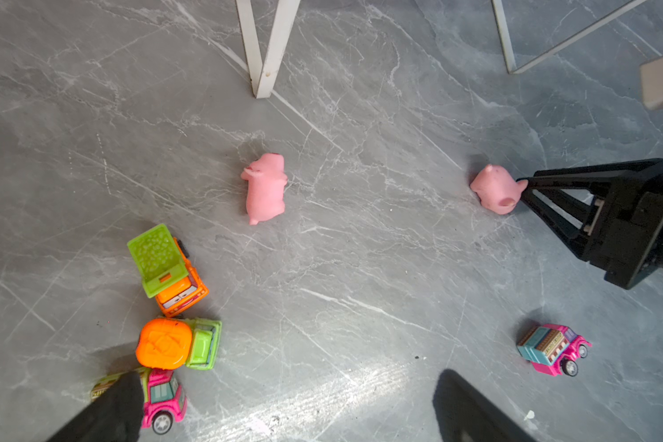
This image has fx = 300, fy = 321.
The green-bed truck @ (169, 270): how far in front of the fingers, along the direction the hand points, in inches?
approx. 3.4 inches
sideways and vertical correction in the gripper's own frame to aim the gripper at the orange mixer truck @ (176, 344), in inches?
2.6 inches to the left, 2.1 inches down
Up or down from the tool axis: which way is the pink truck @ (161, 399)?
down
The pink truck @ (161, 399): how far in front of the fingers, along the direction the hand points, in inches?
approx. 2.1 inches
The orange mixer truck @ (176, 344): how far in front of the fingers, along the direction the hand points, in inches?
approx. 2.5 inches
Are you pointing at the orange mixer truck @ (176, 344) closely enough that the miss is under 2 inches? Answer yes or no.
no
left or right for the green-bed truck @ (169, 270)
left
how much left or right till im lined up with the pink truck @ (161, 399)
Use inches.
3.0 inches to the left
